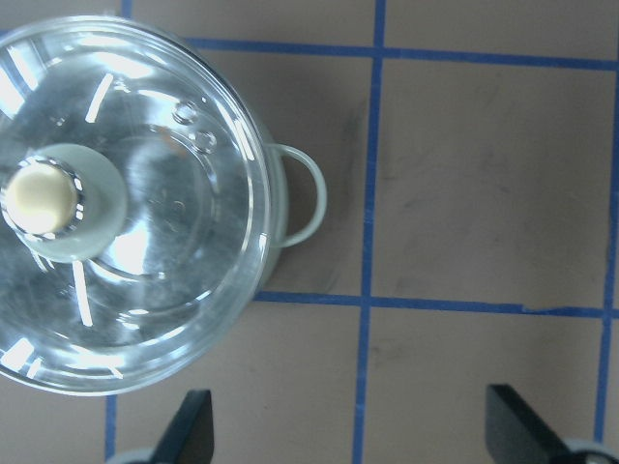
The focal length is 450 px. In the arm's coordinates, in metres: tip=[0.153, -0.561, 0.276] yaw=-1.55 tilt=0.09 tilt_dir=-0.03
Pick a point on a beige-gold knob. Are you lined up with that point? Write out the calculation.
Beige-gold knob: pixel (42, 192)
Where the gripper would land: (324, 292)
Gap right in the picture ≈ -0.156 m
Gap up in the picture ≈ 0.083 m
Picture right, in the arm's axes = (cos(yaw), sin(yaw)) = (cos(-1.55), sin(-1.55)) = (0.021, -1.000)
Picture up, in the arm's axes = (-sin(yaw), cos(yaw)) = (1.000, 0.021)
Move = gap right × picture right + gap up × picture up = -0.156 × (0.021, -1.000) + 0.083 × (1.000, 0.021) = (0.080, 0.158) m
New position = tip + move = (0.153, -0.561) + (0.080, 0.158) = (0.233, -0.403) m
Distance to move = √(0.080² + 0.158²) = 0.177 m
Lined up (within 0.02 m)? 0.177 ≥ 0.02, so no
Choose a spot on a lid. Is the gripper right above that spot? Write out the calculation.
Lid: pixel (117, 294)
Where the gripper would land: (324, 292)
Gap right in the picture ≈ -0.155 m
Gap up in the picture ≈ 0.016 m
Picture right, in the arm's axes = (cos(yaw), sin(yaw)) = (cos(-1.55), sin(-1.55)) = (0.021, -1.000)
Picture up, in the arm's axes = (-sin(yaw), cos(yaw)) = (1.000, 0.021)
Move = gap right × picture right + gap up × picture up = -0.155 × (0.021, -1.000) + 0.016 × (1.000, 0.021) = (0.013, 0.155) m
New position = tip + move = (0.153, -0.561) + (0.013, 0.155) = (0.166, -0.406) m
Distance to move = √(0.013² + 0.155²) = 0.156 m
Lined up (within 0.02 m)? 0.156 ≥ 0.02, so no
